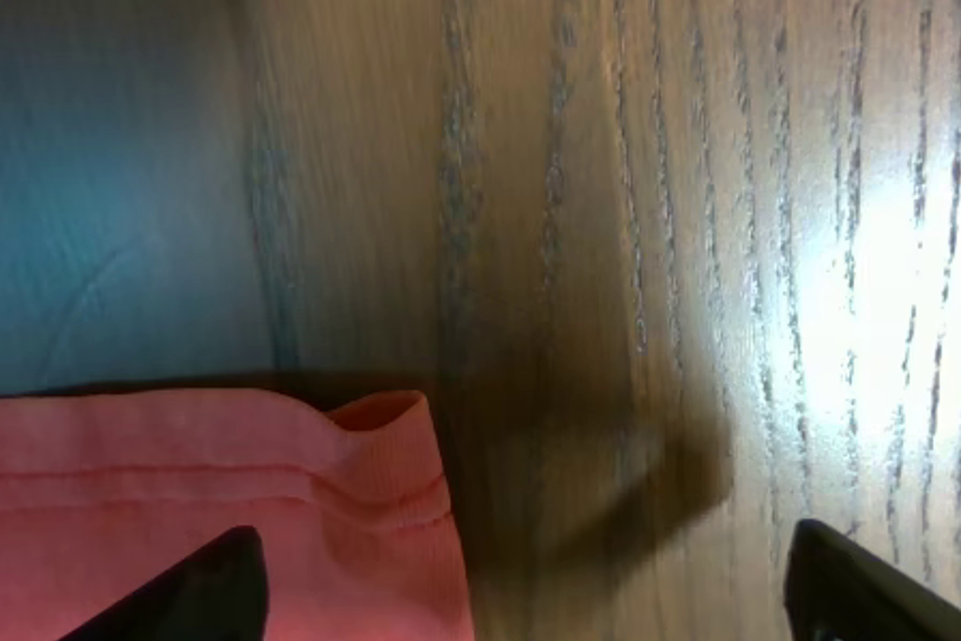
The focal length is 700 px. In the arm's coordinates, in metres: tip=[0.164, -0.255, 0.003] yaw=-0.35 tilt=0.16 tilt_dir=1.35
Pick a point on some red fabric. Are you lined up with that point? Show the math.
Red fabric: at (24, 502)
Spot straight below the gripper: (523, 518)
Offset right in the image ≈ -0.081 m
Offset up in the image ≈ 0.001 m
Image right, in the arm's axes = (cos(yaw), sin(yaw)) = (cos(-0.35), sin(-0.35)) = (0.939, -0.343)
Image up, in the arm's axes = (-sin(yaw), cos(yaw)) = (0.343, 0.939)
Move = offset right × image right + offset up × image up = -0.081 × (0.939, -0.343) + 0.001 × (0.343, 0.939) = (-0.076, 0.029) m
Goal = tip + move = (0.164, -0.255) + (-0.076, 0.029) = (0.088, -0.226) m
Length of the move = √((-0.076)² + 0.029²) = 0.081 m
Lined up (within 0.02 m)? 0.081 ≥ 0.02, so no
